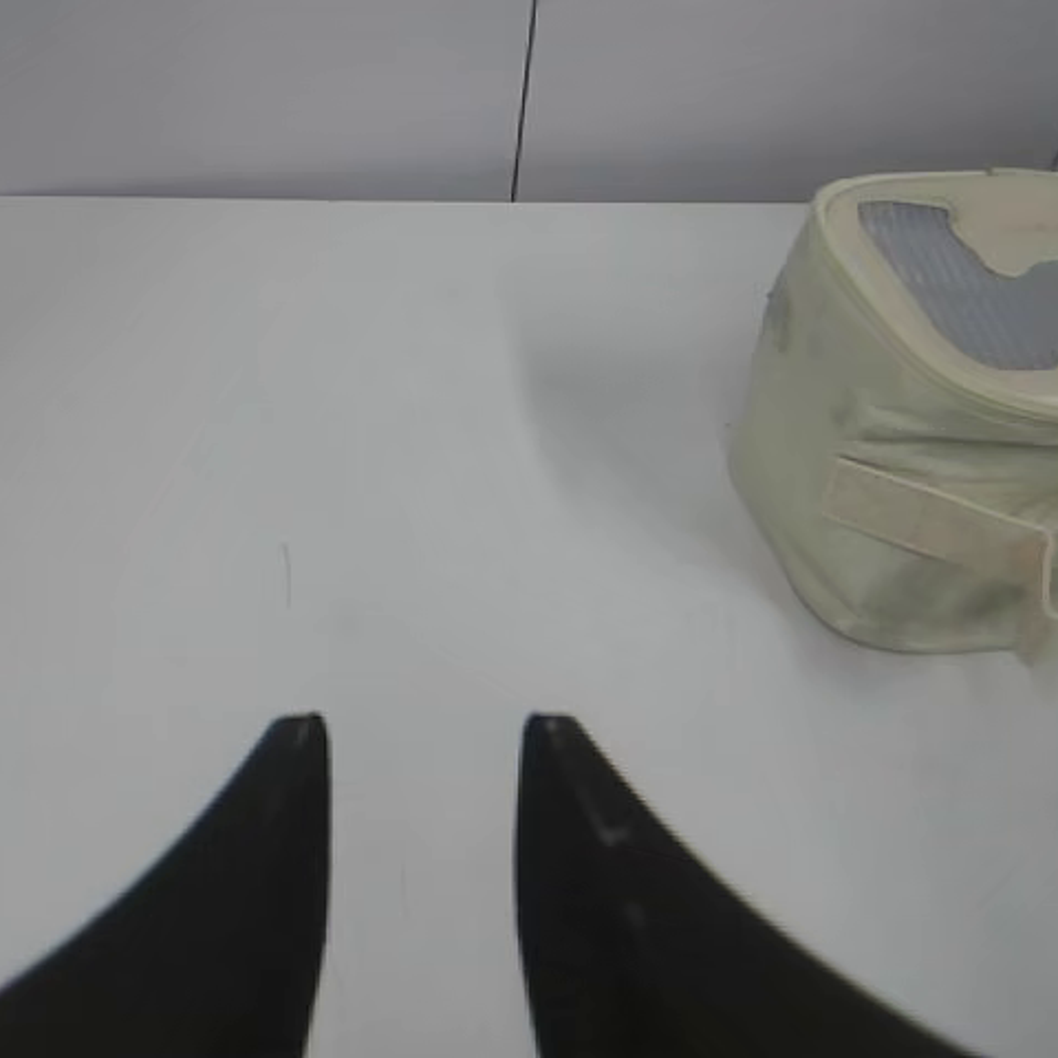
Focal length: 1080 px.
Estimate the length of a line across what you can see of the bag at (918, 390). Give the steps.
Physical size ≈ 19.5 cm
Edge pixels: (918, 175), (918, 651)
Size in pixels = 651 - 175 = 476 px
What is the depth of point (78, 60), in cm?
66.4
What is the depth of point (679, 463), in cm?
53.8
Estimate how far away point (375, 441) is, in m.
0.545
